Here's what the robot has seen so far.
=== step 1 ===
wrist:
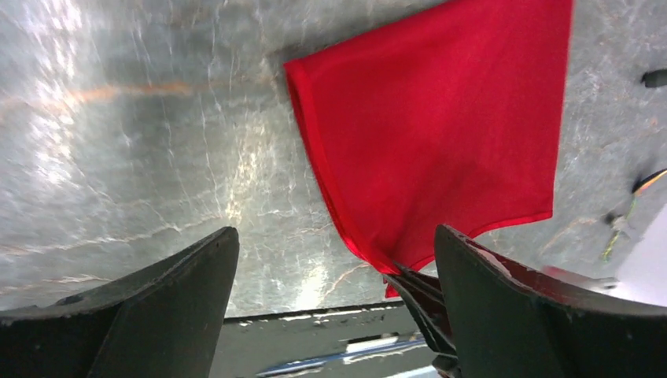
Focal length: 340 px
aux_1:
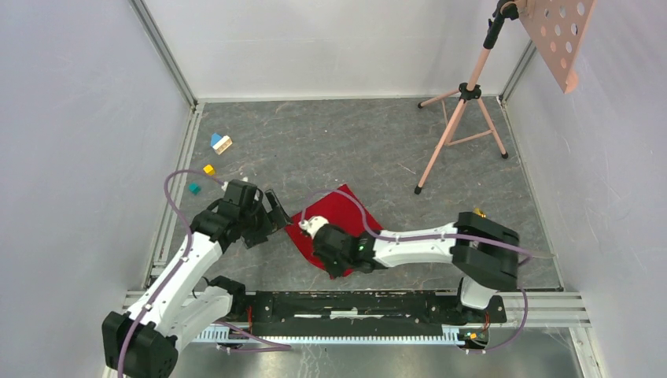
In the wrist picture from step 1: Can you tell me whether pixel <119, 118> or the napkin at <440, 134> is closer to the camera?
Pixel <119, 118> is in front.
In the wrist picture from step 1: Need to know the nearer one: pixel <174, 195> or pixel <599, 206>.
Pixel <174, 195> is nearer.
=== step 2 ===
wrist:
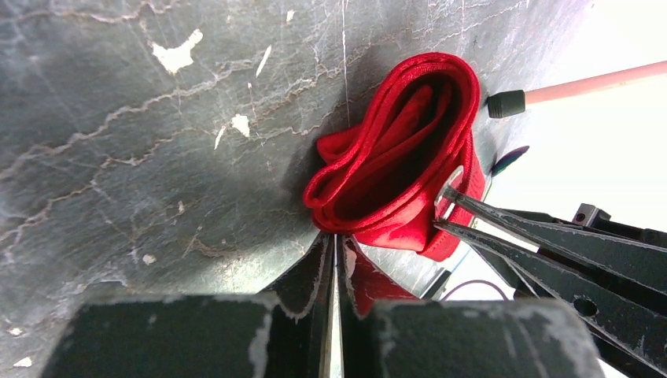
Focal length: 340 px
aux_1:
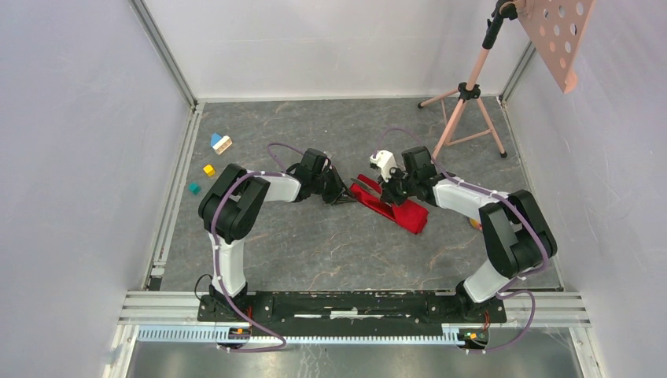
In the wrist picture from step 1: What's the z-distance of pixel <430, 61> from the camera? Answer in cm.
Roughly 23.5 centimetres.
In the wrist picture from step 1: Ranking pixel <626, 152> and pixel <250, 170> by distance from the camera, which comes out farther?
Pixel <626, 152> is the more distant one.
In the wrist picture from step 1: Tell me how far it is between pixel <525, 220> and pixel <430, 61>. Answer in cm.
24.6 centimetres
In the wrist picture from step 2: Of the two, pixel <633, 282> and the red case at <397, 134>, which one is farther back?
Pixel <633, 282> is further away.
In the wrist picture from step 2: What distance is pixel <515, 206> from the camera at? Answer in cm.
65.9 centimetres.
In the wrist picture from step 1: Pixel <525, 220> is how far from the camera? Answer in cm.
38.6 centimetres, roughly.
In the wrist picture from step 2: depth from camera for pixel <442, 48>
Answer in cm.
16.3 centimetres from the camera.
